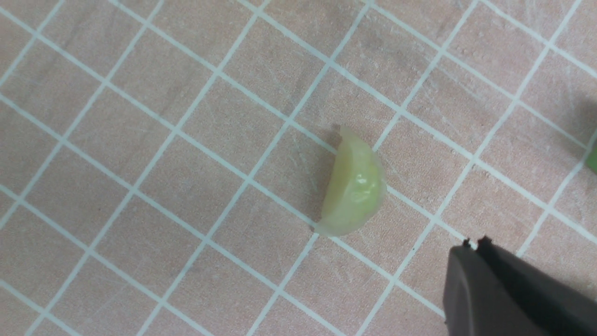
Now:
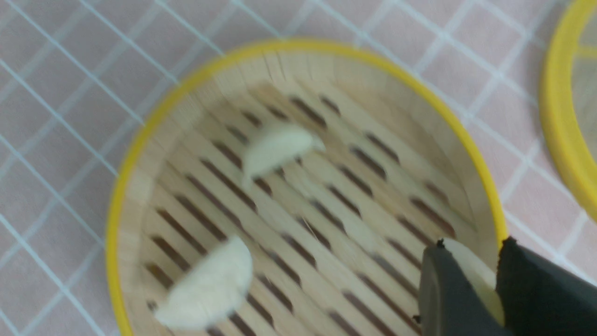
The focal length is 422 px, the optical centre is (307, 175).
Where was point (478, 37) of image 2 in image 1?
out of view
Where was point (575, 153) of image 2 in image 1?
out of view
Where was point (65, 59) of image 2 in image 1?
out of view
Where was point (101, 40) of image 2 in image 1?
out of view
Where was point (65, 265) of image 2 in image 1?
out of view
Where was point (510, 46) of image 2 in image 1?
out of view
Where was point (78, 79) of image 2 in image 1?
out of view
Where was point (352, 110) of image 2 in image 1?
out of view
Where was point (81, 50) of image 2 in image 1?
out of view
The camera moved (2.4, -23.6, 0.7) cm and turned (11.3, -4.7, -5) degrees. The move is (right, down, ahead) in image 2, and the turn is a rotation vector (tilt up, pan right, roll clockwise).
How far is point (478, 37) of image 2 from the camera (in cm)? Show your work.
Same point in image 1: out of view, so can't triangulate
Depth ≈ 31.5 cm
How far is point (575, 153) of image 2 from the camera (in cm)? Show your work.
Same point in image 1: out of view, so can't triangulate
Depth ≈ 27.8 cm
